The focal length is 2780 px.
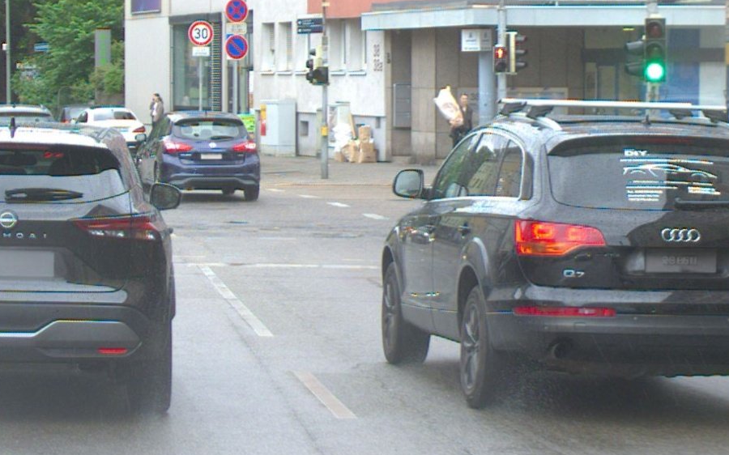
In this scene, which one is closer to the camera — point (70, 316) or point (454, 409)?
point (70, 316)

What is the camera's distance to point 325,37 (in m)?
74.6

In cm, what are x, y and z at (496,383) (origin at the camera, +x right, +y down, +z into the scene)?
(76, 89, 1610)

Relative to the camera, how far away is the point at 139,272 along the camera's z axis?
14.2 m

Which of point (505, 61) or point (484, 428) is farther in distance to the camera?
point (505, 61)

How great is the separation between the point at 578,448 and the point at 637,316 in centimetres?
82

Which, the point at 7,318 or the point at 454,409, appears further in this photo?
the point at 454,409

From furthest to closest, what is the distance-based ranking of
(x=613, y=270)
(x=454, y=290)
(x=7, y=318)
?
(x=454, y=290)
(x=613, y=270)
(x=7, y=318)

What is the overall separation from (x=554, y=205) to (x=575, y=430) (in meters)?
1.28

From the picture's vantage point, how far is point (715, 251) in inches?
590

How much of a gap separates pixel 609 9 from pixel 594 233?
148 feet

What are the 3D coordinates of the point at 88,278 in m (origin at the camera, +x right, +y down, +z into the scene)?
(-1.41, 0.26, 14.20)

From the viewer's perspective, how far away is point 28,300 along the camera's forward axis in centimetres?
1411

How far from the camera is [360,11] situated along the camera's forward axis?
7005 cm

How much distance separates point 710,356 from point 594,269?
771 millimetres

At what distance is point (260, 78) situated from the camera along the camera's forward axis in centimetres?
7005

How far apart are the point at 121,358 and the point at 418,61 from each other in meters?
53.2

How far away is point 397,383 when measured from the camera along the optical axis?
58.9 ft

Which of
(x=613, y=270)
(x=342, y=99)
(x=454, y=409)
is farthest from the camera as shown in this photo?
(x=342, y=99)

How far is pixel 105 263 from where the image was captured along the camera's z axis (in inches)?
559

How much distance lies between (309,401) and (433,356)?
7.39 feet

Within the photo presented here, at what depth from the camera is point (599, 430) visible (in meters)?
15.7

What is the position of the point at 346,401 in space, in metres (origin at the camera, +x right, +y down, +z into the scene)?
(-0.11, 1.03, 16.62)
